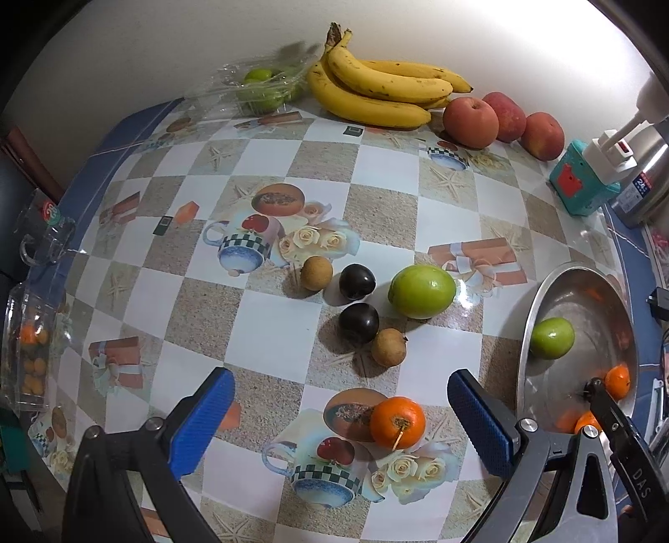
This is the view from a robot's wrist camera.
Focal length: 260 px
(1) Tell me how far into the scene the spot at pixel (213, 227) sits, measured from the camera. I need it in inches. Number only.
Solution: 8.8
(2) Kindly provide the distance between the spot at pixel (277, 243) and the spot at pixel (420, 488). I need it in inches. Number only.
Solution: 9.2
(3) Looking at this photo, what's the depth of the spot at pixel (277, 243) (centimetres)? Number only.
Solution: 21.5
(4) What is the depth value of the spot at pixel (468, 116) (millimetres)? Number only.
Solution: 219
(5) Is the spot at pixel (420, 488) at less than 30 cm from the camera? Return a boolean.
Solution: true
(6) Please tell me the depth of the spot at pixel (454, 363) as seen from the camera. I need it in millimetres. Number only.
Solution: 180
